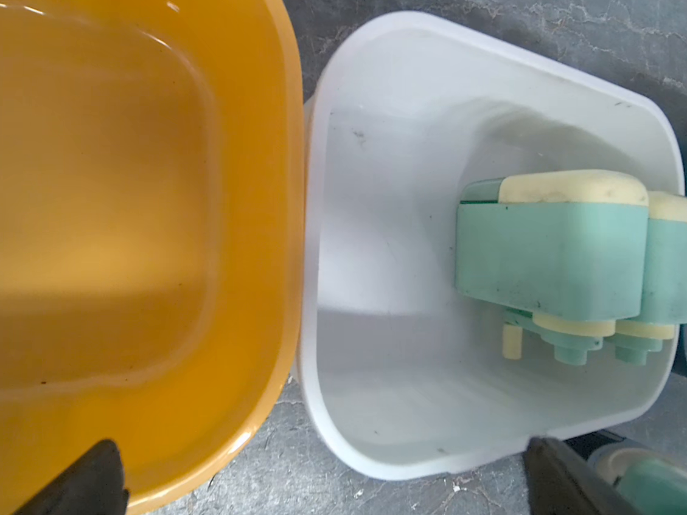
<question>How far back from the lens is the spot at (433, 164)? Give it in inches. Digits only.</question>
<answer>9.3</answer>
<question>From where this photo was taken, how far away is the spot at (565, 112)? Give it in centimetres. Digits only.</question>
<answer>23.1</answer>
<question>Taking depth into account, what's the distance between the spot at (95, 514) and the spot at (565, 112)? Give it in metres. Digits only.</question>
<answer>0.261</answer>
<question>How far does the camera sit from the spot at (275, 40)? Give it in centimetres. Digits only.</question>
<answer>12.4</answer>
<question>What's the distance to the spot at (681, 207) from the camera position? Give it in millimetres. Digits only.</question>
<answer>215</answer>
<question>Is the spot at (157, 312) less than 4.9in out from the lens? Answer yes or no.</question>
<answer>No.</answer>
